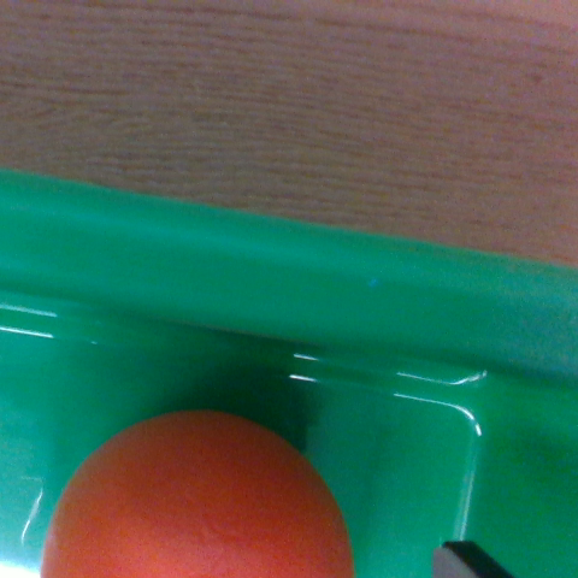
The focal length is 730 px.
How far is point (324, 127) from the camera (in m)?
0.208
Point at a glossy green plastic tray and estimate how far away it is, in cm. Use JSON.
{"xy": [169, 259], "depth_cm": 7.9}
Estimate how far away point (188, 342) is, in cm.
20.6
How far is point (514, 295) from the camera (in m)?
0.081
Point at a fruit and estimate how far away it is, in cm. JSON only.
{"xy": [195, 500], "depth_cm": 15.0}
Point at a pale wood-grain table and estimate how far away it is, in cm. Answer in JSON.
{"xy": [205, 98], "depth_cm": 20.6}
